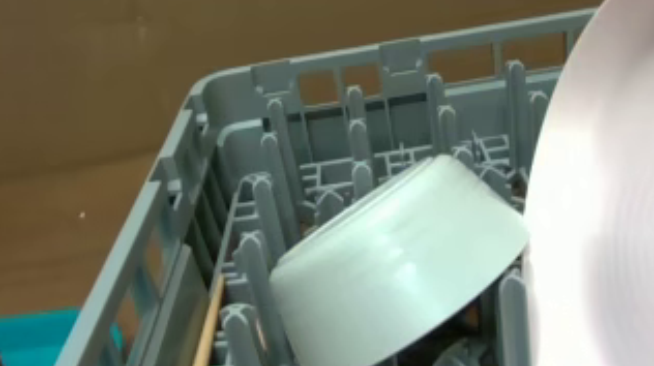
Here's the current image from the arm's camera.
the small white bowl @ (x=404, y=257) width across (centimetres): 5.2
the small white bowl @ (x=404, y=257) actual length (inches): 3.9
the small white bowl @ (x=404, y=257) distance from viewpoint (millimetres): 239
